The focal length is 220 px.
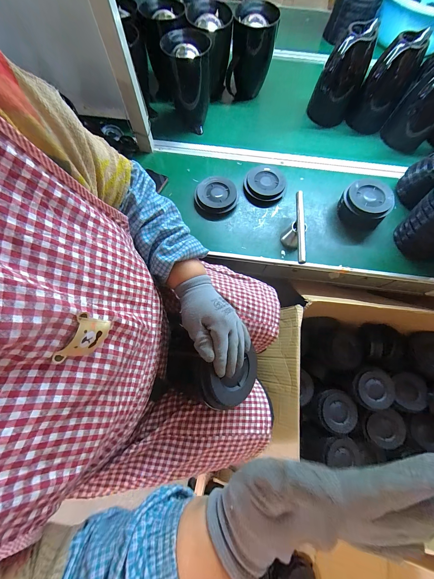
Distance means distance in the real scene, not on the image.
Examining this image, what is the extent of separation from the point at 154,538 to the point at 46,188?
12.07 inches

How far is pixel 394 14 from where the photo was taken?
69.1 cm

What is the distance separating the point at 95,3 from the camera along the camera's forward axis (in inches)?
15.26

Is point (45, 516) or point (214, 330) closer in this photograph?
point (45, 516)

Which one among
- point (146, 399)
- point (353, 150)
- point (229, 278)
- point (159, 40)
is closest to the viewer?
point (146, 399)

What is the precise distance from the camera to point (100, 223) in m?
0.23

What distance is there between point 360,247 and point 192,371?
543 mm

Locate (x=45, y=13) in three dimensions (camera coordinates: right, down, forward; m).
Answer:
(-0.353, -0.567, 0.443)

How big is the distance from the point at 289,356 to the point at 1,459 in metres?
0.50

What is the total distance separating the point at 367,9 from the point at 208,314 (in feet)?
4.40

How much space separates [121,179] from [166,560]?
0.40 meters

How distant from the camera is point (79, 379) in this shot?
0.19m

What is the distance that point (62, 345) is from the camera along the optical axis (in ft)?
0.58

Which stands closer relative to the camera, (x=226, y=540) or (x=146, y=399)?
(x=226, y=540)

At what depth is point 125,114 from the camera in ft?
1.90

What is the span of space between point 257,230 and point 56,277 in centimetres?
50.2

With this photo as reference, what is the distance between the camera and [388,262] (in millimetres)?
587

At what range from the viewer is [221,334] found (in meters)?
0.30

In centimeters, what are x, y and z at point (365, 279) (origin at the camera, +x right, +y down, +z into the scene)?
(45.0, -2.9, 65.5)

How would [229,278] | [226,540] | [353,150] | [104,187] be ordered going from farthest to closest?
1. [353,150]
2. [229,278]
3. [104,187]
4. [226,540]

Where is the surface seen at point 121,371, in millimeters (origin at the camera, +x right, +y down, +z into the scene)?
(-101, 86, 228)

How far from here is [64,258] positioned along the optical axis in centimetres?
19.0
